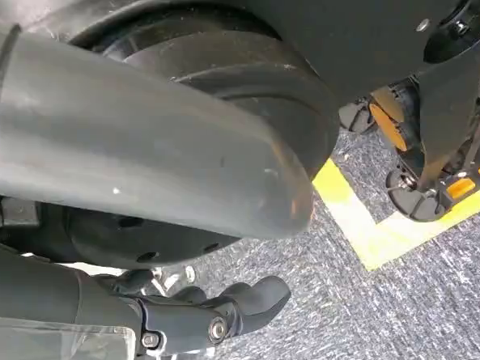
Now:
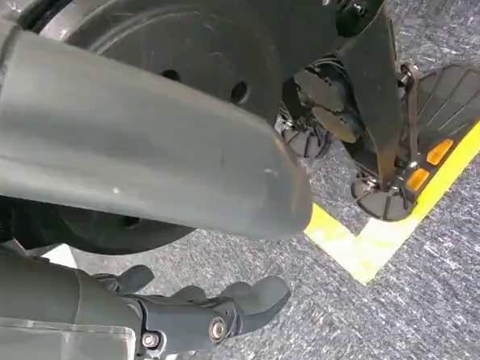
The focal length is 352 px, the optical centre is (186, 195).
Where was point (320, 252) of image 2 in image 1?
[335, 228]
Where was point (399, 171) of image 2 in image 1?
[443, 176]
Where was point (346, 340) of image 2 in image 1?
[335, 313]
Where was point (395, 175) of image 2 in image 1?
[437, 179]
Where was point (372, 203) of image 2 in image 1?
[404, 198]
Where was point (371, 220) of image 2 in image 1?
[396, 213]
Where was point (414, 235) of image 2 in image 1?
[435, 239]
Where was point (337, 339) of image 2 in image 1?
[326, 309]
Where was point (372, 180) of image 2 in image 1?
[411, 179]
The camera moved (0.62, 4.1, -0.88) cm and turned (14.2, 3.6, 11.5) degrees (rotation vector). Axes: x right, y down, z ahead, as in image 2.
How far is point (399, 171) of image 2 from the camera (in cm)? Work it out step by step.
Same point in image 1: (443, 176)
Lens distortion: small
With the camera's turn undone = (443, 176) rotated by (-14.2, -3.6, -11.5) degrees = (411, 215)
Disparity in y = 215 - 171 = 44 px
Pixels from centre = 215 - 195 = 20 px
Depth = (focal length * move down - pixels from centre * move ahead) / disparity = (352 * 4.1 - 20 * (-0.88)) / 44 = (1443.2 - (-17.6)) / 44 = 1460.8 / 44 = 33.2 cm
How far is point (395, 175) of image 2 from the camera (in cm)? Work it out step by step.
Same point in image 1: (437, 179)
Lens distortion: small
With the camera's turn undone = (437, 179) rotated by (-14.2, -3.6, -11.5) degrees = (406, 219)
Disparity in y = 219 - 175 = 44 px
Pixels from centre = 219 - 195 = 24 px
Depth = (focal length * move down - pixels from centre * move ahead) / disparity = (352 * 4.1 - 24 * (-0.88)) / 44 = (1443.2 - (-21.12)) / 44 = 1464.32 / 44 = 33.3 cm
